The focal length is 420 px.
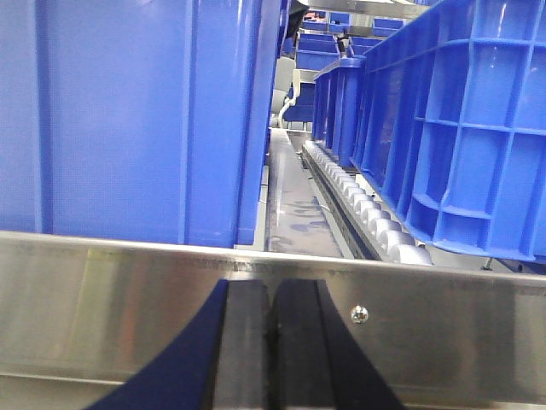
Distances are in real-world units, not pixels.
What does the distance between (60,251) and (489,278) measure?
9.30 inches

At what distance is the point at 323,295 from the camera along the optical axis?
0.330 feet

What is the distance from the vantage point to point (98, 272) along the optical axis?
0.230 meters

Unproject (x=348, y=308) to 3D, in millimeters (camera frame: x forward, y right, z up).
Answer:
(219, 45, -64)

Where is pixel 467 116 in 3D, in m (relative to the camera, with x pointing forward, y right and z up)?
(0.253, 0.122, 0.042)

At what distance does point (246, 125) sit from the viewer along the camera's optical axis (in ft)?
0.744

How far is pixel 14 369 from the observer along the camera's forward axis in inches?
8.65

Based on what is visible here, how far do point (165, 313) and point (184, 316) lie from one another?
1.0 cm

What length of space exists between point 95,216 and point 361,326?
15.2cm

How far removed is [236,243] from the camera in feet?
0.837

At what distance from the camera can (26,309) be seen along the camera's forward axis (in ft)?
0.727

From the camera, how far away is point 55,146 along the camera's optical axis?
0.712 ft

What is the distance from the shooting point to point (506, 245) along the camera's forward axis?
0.267 meters

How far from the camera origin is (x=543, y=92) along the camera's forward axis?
0.246 meters

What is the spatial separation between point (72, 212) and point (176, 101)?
3.45 inches

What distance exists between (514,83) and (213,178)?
0.597ft

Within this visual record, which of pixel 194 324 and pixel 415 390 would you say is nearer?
pixel 194 324

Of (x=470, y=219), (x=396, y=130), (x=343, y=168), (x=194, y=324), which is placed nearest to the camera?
(x=194, y=324)

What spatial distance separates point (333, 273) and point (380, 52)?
0.323 metres

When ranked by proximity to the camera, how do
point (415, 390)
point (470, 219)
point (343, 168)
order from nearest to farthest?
1. point (415, 390)
2. point (470, 219)
3. point (343, 168)

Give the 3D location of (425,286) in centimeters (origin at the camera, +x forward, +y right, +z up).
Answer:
(22.4, 8.6, -5.3)

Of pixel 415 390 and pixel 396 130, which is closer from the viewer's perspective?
pixel 415 390

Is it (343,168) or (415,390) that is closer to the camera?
(415,390)
